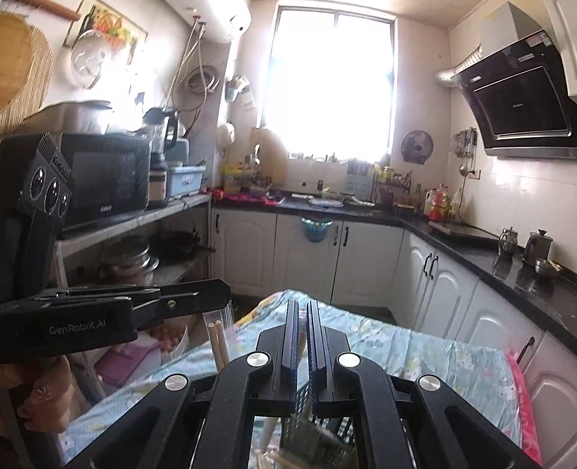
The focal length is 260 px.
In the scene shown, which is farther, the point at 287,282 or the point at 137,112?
the point at 287,282

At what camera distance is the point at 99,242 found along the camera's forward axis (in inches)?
40.42

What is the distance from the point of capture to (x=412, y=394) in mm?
60

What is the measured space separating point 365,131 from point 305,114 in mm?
528

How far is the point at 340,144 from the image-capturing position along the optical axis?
2052 millimetres

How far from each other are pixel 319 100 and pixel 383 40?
946 millimetres

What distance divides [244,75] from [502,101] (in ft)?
6.31

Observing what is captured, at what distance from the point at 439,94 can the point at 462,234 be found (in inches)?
60.16

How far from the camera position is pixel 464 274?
873mm

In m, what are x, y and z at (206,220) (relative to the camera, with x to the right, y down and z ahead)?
(-0.518, -0.094, 1.604)

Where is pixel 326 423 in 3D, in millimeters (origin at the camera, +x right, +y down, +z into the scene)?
(48, 254, 282)

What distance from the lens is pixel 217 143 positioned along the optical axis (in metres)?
1.82

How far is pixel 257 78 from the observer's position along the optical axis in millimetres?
1915

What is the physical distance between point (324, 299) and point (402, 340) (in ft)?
3.68

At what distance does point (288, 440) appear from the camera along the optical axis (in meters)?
0.30

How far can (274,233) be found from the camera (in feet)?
5.33

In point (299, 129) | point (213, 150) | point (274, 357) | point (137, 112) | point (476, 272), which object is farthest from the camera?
point (299, 129)

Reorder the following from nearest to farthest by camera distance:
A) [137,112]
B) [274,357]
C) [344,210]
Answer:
1. [274,357]
2. [137,112]
3. [344,210]

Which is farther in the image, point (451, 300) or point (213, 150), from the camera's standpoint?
point (213, 150)

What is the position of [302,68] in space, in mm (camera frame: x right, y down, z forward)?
(104, -1452, 1953)

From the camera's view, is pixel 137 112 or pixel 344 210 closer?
pixel 137 112

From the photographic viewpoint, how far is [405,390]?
0.07 meters

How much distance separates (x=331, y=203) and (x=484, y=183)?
112.2cm
